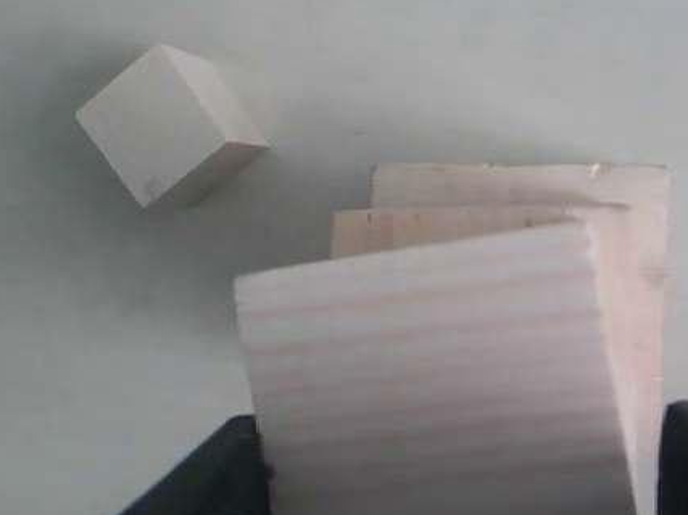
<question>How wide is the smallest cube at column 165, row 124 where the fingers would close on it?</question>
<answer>Maybe 5.1 cm.</answer>
